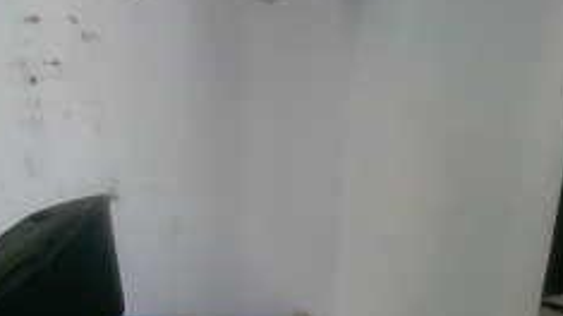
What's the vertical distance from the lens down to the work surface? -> 28.1cm.
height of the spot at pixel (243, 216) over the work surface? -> 0.0cm.
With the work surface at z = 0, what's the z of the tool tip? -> 17.7cm.
